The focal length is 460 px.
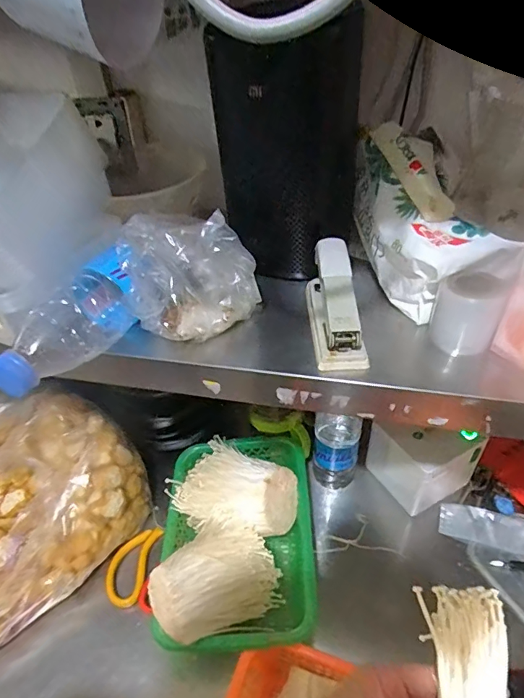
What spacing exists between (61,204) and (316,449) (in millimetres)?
436

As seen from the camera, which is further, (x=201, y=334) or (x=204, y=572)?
(x=204, y=572)

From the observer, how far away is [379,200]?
1.330 feet

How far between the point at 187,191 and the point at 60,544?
17.22 inches

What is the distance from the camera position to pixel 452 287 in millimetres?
365

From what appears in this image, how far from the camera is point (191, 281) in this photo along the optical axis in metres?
0.382

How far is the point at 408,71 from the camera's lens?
18.27 inches

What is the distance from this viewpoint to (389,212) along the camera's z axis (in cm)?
39.4

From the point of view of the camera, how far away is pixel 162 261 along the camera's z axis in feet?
1.219

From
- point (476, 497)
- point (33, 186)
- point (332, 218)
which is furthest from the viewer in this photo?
point (476, 497)

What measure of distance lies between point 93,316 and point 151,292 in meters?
0.060

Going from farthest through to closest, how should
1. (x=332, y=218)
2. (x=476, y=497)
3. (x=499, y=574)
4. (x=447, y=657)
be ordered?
(x=476, y=497) > (x=499, y=574) > (x=332, y=218) > (x=447, y=657)

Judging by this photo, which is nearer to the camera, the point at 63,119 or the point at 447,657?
the point at 447,657

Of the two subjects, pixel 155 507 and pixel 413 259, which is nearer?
pixel 413 259

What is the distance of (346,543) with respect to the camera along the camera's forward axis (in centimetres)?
63.2

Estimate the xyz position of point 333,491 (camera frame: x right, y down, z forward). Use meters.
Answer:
(0.099, 0.198, 0.631)

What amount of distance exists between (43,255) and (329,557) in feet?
1.715

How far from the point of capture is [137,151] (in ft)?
1.835

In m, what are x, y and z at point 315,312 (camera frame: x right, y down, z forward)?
(0.047, -0.032, 0.411)

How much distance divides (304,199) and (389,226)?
86 mm

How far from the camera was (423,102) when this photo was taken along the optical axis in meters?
0.483

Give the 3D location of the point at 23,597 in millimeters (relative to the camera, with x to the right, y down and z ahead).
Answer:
(-278, 290, 513)

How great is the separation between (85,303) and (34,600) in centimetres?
37.3
